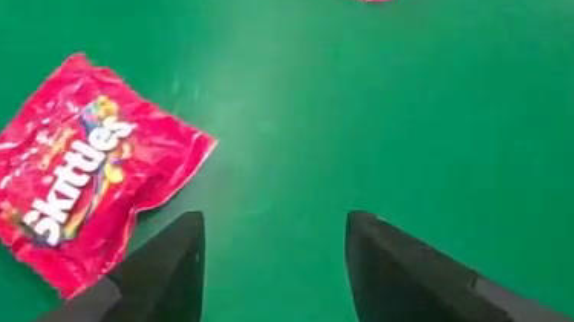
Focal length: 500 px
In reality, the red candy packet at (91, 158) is 7.6 centimetres wide.
